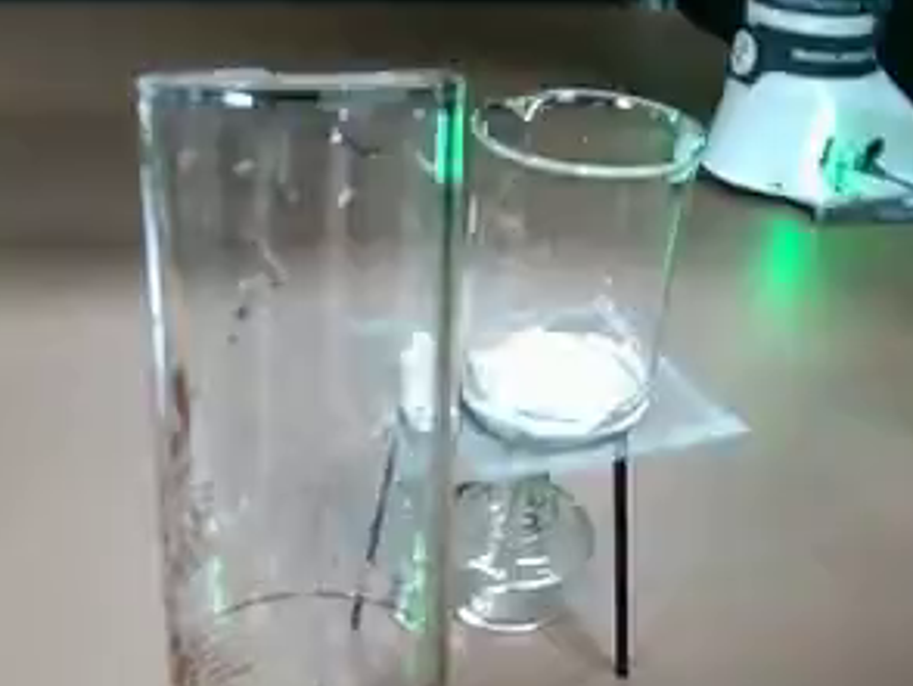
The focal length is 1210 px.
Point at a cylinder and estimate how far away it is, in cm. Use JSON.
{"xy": [302, 190], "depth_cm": 11.2}
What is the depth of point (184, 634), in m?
0.128
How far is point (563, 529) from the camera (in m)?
0.593
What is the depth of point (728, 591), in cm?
62.2
